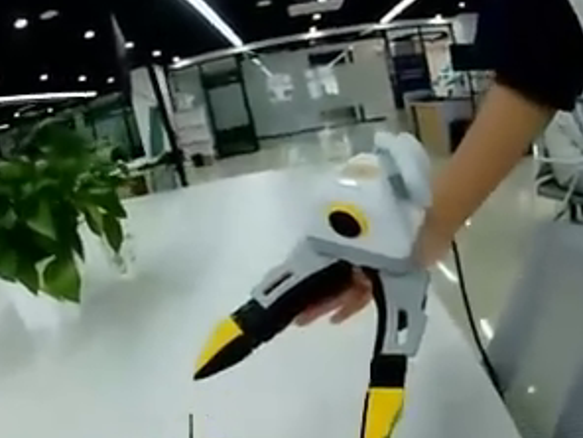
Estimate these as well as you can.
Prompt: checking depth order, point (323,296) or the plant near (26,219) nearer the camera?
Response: Point (323,296).

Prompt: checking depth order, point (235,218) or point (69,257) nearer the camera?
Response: Point (69,257).

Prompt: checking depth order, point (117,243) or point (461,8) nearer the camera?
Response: Point (117,243).

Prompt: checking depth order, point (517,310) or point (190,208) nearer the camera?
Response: Point (517,310).

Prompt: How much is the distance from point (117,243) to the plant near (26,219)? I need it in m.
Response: 0.199 m.

